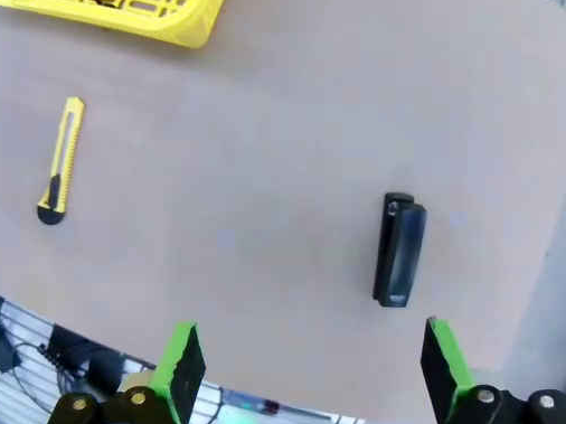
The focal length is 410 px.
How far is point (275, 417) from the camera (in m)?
0.591
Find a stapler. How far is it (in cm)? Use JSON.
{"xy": [398, 250], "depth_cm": 38.7}
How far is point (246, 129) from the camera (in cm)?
41.0
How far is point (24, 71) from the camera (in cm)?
37.9
